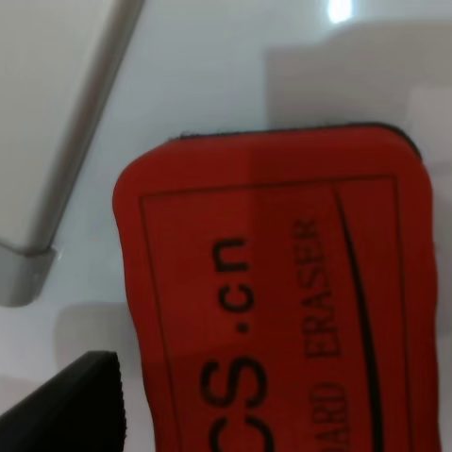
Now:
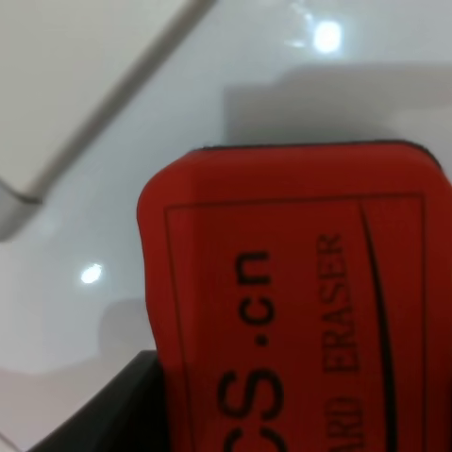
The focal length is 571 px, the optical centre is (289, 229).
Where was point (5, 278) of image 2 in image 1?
[43, 341]
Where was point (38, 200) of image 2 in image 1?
[46, 249]
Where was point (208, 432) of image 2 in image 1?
moved
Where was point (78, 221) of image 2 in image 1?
[95, 259]
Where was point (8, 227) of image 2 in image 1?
[26, 287]
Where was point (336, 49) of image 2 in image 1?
out of view
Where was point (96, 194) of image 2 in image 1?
[104, 226]
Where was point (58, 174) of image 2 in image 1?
[56, 215]
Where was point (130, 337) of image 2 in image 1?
hidden
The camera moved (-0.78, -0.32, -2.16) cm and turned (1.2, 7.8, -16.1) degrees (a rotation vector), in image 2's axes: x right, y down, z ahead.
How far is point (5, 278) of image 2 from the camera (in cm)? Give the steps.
In image 1: (43, 341)
Lens distortion: small
Without the rotation = (43, 341) rotated by (-1.2, -7.8, 16.1) degrees = (-81, 272)
Disparity in x = -81 - 5 = -86 px
Pixels from centre = -81 - 289 = -370 px
Depth = (focal length * move right - pixels from centre * move ahead) / disparity = (571 * (-0.78) - (-370) * (-2.16)) / (-86) = (-445.38 - 799.2) / (-86) = -1244.58 / (-86) = 14.5 cm
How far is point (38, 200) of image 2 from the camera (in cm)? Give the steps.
In image 1: (46, 249)
Lens distortion: small
Without the rotation = (46, 249) rotated by (-1.2, -7.8, 16.1) degrees = (-48, 178)
Disparity in x = -48 - 38 = -86 px
Pixels from centre = -48 - 289 = -337 px
Depth = (focal length * move right - pixels from centre * move ahead) / disparity = (571 * (-0.78) - (-337) * (-2.16)) / (-86) = (-445.38 - 727.92) / (-86) = -1173.3 / (-86) = 13.6 cm
